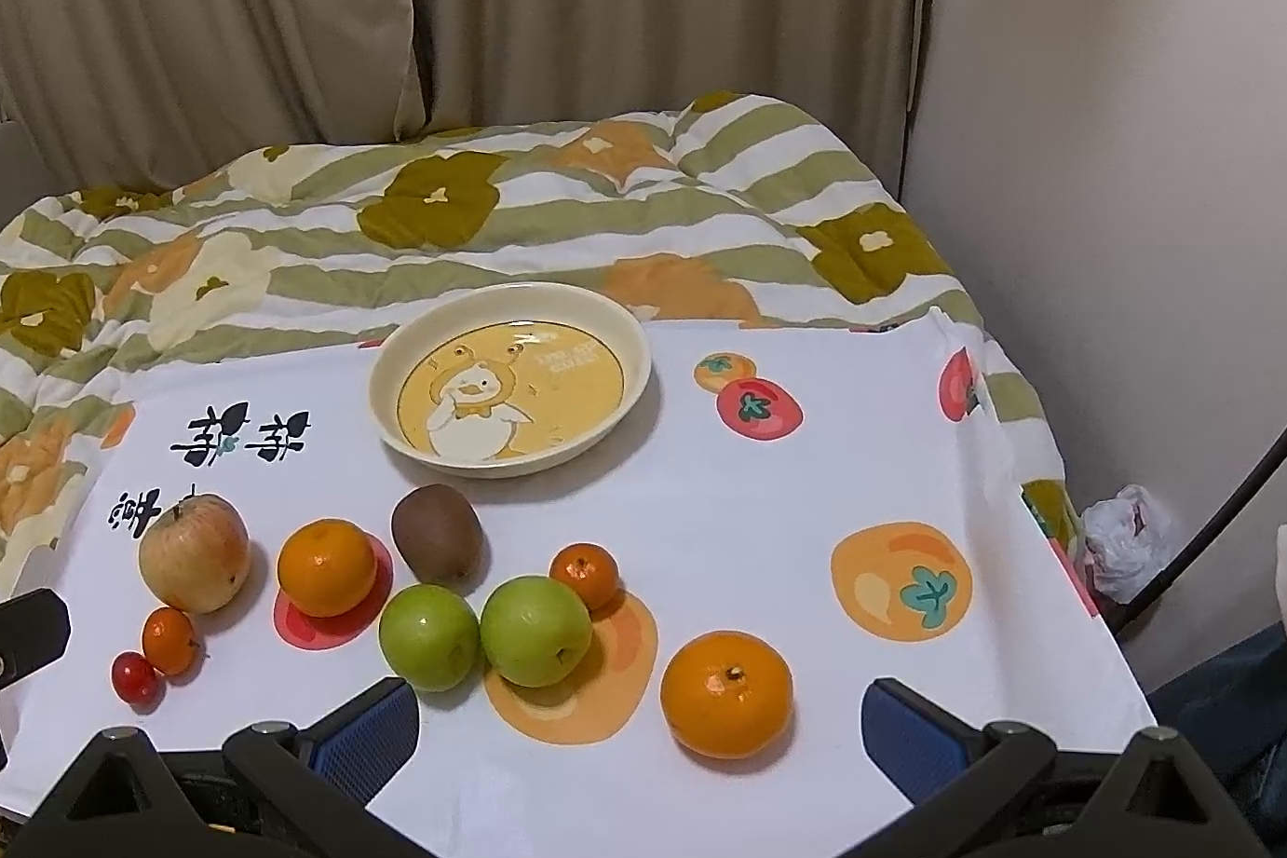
Hey, can you tell me if the apple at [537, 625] is narrower than 10 cm? True or false?
True
When the brown kiwi is moved to the duck bowl at [511, 377], is the motion up or down in the image?
Up
To place the apple at the duck bowl at [511, 377], would a person move it down or up in the picture?
Up
Is the brown kiwi narrower than 2.6 cm or not? True or false?
False
Would you say the duck bowl at [511, 377] is closer to the viewer than the apple, or farther from the viewer?
Farther
